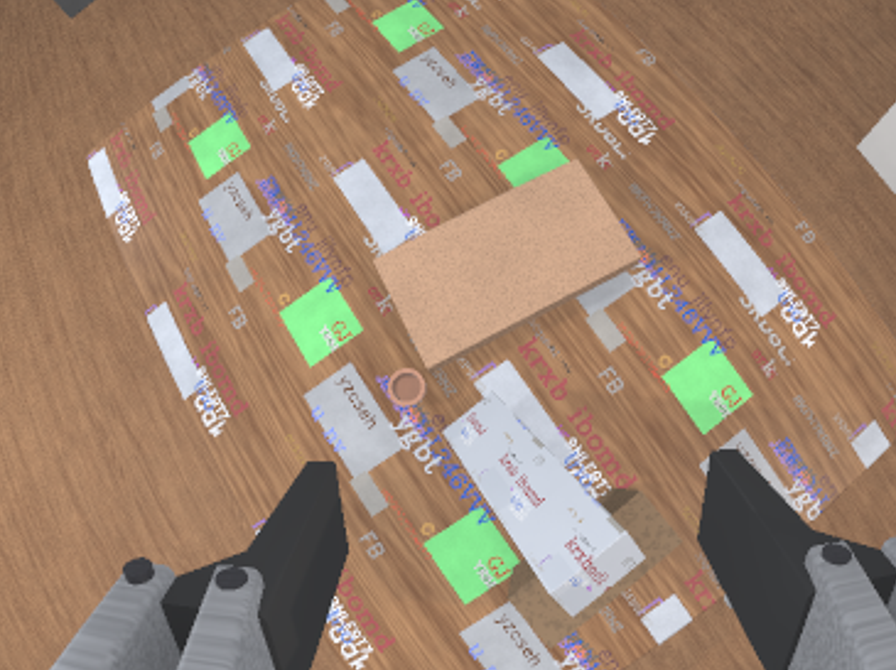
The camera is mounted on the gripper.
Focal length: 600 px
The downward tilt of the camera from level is 74 degrees.
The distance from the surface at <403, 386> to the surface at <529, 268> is 15 centimeters.
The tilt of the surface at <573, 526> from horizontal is 52 degrees.
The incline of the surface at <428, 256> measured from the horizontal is 0 degrees.
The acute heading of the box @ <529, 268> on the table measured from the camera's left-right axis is 27 degrees.
